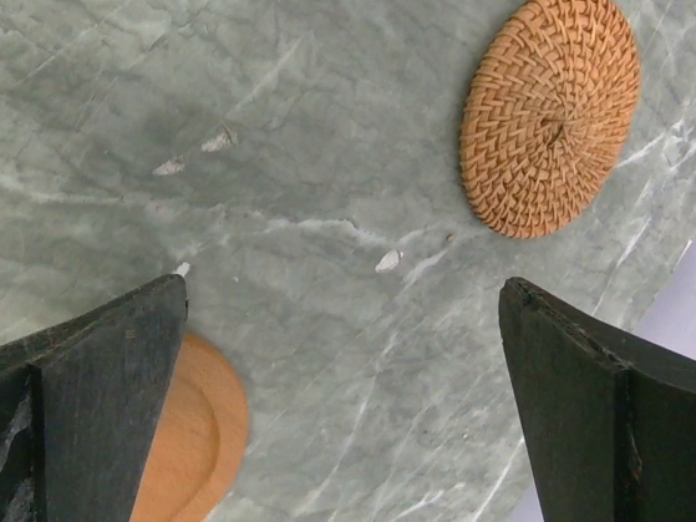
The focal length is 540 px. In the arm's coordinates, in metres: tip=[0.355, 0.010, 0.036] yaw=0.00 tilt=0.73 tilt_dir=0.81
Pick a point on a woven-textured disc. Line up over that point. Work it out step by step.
Woven-textured disc: pixel (552, 101)
Spot straight below the gripper: (295, 249)
Offset right in the image ≈ 0.106 m
Offset up in the image ≈ 0.039 m
Image right, in the arm's axes = (cos(yaw), sin(yaw)) = (cos(0.00), sin(0.00)) = (1.000, 0.000)
Image up, in the arm's axes = (-sin(yaw), cos(yaw)) = (0.000, 1.000)
Move = offset right × image right + offset up × image up = 0.106 × (1.000, 0.000) + 0.039 × (0.000, 1.000) = (0.106, 0.039) m
New position = tip + move = (0.355, 0.010) + (0.106, 0.039) = (0.461, 0.049) m
Length of the move = √(0.106² + 0.039²) = 0.113 m
Already lined up (within 0.02 m)? 0.113 ≥ 0.02, so no
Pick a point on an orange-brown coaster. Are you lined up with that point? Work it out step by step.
Orange-brown coaster: pixel (203, 425)
Spot straight below the gripper: (295, 249)
Offset right in the image ≈ -0.036 m
Offset up in the image ≈ -0.054 m
Image right, in the arm's axes = (cos(yaw), sin(yaw)) = (cos(0.00), sin(0.00)) = (1.000, 0.000)
Image up, in the arm's axes = (-sin(yaw), cos(yaw)) = (0.000, 1.000)
Move = offset right × image right + offset up × image up = -0.036 × (1.000, 0.000) + (-0.054) × (0.000, 1.000) = (-0.036, -0.054) m
New position = tip + move = (0.355, 0.010) + (-0.036, -0.054) = (0.319, -0.044) m
Length of the move = √((-0.036)² + (-0.054)²) = 0.065 m
Lined up (within 0.02 m)? 0.065 ≥ 0.02, so no
